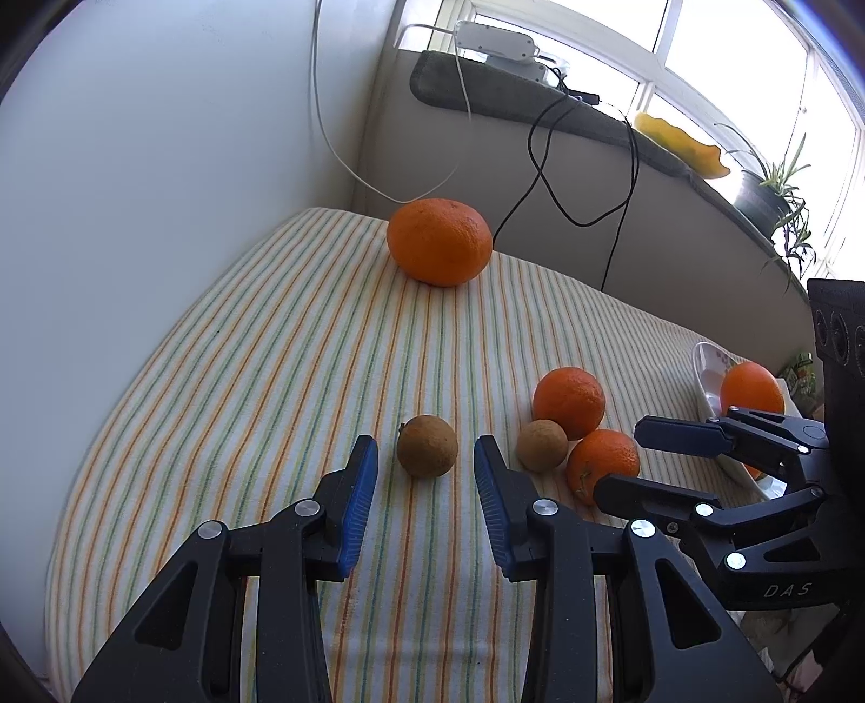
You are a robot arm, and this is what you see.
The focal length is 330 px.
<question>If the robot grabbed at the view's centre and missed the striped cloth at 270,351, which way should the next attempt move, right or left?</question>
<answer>left</answer>
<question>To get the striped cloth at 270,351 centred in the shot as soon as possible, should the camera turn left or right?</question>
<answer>left</answer>
